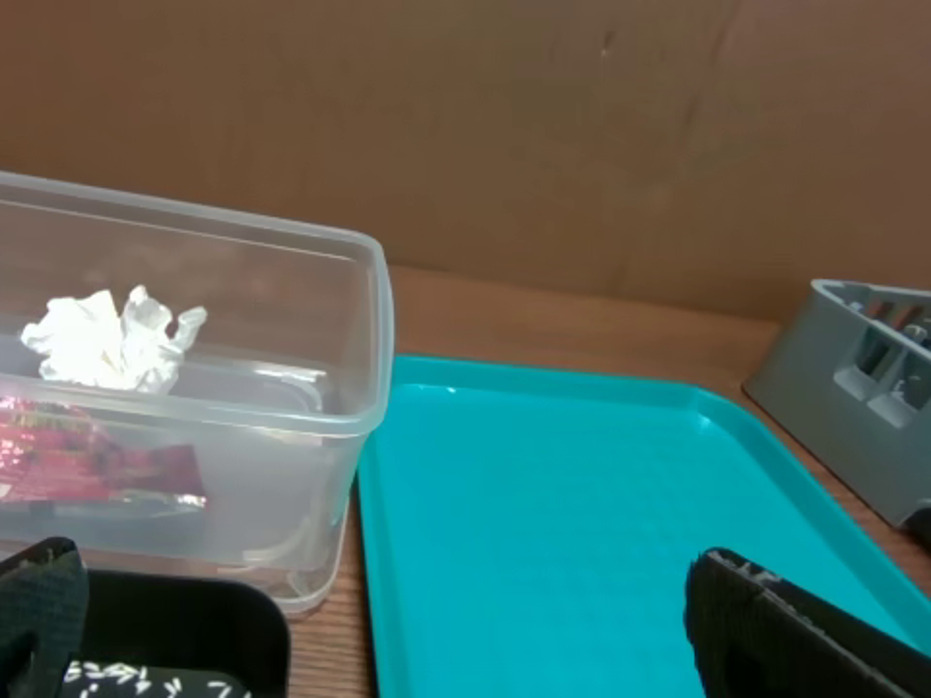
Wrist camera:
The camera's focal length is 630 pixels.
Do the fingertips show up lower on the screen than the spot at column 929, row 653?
No.
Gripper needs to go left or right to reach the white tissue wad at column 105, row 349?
Easy: left.
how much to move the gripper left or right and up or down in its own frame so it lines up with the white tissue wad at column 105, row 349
The gripper should go 14.8 centimetres to the left and 7.1 centimetres down.
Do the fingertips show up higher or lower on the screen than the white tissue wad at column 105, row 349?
In the image, the fingertips appear lower than the white tissue wad at column 105, row 349.
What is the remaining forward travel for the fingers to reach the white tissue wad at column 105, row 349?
22.2 centimetres more.
